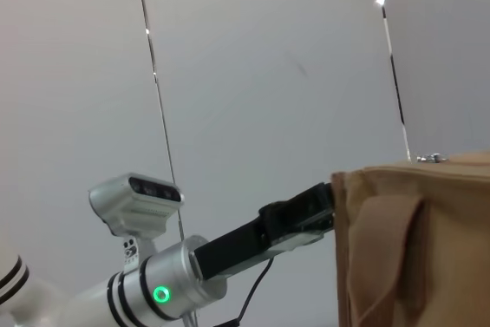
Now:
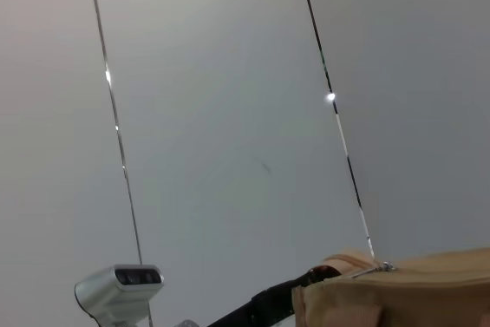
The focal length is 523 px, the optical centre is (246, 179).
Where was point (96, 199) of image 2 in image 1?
[128, 107]
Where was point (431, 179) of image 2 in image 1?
[483, 88]
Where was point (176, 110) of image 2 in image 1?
[209, 12]
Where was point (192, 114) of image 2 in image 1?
[225, 16]
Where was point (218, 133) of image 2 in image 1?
[253, 37]
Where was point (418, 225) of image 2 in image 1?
[465, 137]
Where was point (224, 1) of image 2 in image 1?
out of view
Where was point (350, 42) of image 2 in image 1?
out of view
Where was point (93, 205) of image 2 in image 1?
[124, 112]
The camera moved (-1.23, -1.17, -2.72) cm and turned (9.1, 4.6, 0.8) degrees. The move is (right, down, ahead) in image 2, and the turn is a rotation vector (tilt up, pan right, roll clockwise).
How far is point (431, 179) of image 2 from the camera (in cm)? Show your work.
In image 1: (483, 88)
Lens distortion: small
Without the rotation = (483, 88) rotated by (-9.1, -4.6, -0.8) degrees = (430, 171)
Parallax in y = 171 - 179 = -8 px, too small to triangulate
Depth ≈ 80.6 cm
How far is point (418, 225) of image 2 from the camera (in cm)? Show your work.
In image 1: (465, 137)
Lens distortion: small
Without the rotation = (465, 137) rotated by (-9.1, -4.6, -0.8) degrees = (417, 218)
Parallax in y = 218 - 225 = -7 px, too small to triangulate
Depth ≈ 84.3 cm
